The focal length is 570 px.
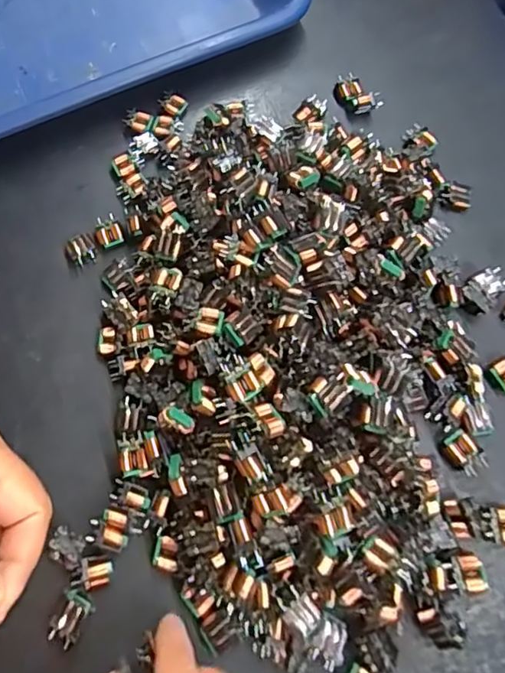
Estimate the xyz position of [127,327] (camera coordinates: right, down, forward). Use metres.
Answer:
(-0.069, -0.007, 0.314)

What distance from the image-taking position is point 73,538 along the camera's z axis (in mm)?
301

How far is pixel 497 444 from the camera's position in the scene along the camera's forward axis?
347mm

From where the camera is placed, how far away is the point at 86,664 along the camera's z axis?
31.0 cm

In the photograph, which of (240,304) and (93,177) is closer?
(240,304)

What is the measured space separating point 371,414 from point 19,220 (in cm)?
22.7

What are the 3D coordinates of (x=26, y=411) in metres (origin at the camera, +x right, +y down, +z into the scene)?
(-0.124, 0.038, 0.316)

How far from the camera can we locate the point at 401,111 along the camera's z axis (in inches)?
15.12

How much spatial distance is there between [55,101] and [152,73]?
0.215 ft

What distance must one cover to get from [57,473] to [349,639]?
0.153 m

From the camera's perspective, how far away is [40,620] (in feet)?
1.008

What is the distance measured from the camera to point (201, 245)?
311 millimetres

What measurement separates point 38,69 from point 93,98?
7.2cm

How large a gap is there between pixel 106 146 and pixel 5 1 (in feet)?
0.501

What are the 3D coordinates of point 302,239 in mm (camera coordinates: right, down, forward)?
(25, -52, 299)

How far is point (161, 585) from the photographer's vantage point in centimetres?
31.6

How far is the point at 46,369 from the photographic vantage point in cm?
32.3

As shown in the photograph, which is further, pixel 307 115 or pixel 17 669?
pixel 307 115

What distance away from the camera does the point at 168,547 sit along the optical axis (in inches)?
12.27

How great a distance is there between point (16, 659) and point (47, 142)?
0.899 ft
